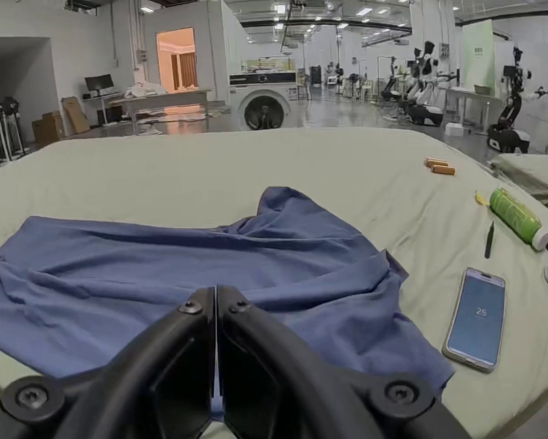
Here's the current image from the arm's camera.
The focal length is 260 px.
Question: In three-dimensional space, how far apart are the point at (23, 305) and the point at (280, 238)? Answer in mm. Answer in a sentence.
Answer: The vector from the point at (23, 305) to the point at (280, 238) has a length of 390 mm.

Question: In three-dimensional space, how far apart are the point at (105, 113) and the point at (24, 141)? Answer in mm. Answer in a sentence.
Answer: The vector from the point at (105, 113) to the point at (24, 141) has a length of 2292 mm.

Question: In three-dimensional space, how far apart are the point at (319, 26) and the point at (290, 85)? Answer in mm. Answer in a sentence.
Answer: The vector from the point at (319, 26) to the point at (290, 85) has a length of 6983 mm.

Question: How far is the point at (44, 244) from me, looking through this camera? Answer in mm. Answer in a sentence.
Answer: The point at (44, 244) lies at roughly 350 mm from the camera.

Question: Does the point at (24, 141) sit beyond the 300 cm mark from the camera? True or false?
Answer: True.

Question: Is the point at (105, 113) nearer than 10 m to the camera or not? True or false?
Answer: True.

